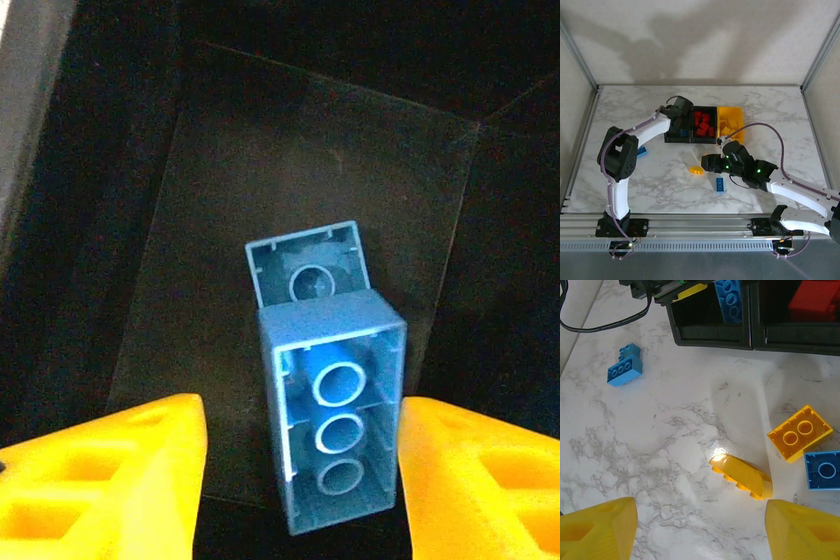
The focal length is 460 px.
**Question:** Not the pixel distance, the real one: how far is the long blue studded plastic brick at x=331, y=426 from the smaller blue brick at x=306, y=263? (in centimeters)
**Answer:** 4.5

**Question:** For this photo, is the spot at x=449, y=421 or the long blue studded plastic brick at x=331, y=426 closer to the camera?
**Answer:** spot at x=449, y=421

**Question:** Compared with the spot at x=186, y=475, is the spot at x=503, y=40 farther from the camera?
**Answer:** yes

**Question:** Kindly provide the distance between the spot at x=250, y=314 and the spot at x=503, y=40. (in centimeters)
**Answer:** 10.1

